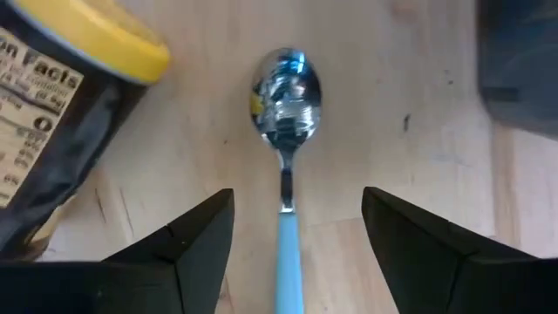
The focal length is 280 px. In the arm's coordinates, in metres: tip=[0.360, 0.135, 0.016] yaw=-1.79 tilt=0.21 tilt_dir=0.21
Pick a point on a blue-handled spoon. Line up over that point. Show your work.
Blue-handled spoon: pixel (287, 131)
Going straight down, the gripper lands at: (304, 186)
Gap right in the picture ≈ -0.007 m
Gap up in the picture ≈ 0.027 m
Picture right, in the arm's axes = (cos(yaw), sin(yaw)) = (cos(-1.79), sin(-1.79)) = (-0.217, -0.976)
Picture up, in the arm's axes = (-sin(yaw), cos(yaw)) = (0.976, -0.217)
Move = gap right * picture right + gap up * picture up = -0.007 * (-0.217, -0.976) + 0.027 * (0.976, -0.217) = (0.028, 0.001) m
Target = tip + move = (0.360, 0.135) + (0.028, 0.001) = (0.388, 0.136) m
Distance to move = sqrt(0.028^2 + 0.001^2) = 0.028 m
Lined up already (within 0.02 m)? 0.028 >= 0.02, so no
